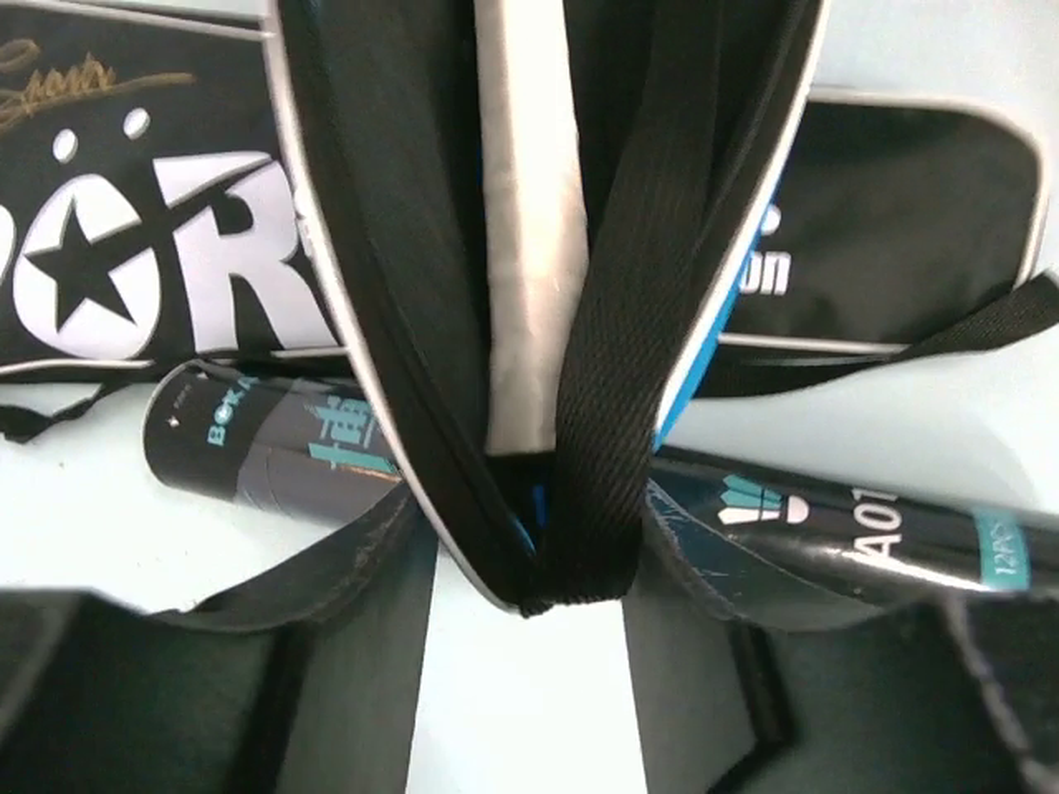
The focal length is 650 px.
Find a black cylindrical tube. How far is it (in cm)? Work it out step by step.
Pixel: (277, 445)
Edge pixels: (258, 508), (289, 379)
Span in pixels = sqrt((289 - 258)^2 + (508 - 379)^2) = 133 px
Real span: about 5.9 cm
Depth = focal length * real span / span in pixels = 650 * 5.9 / 133 = 28.8 cm
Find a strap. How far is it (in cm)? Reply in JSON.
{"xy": [1028, 310], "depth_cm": 23.7}
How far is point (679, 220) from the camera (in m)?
0.112
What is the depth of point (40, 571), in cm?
38.6
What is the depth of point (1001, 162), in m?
0.239
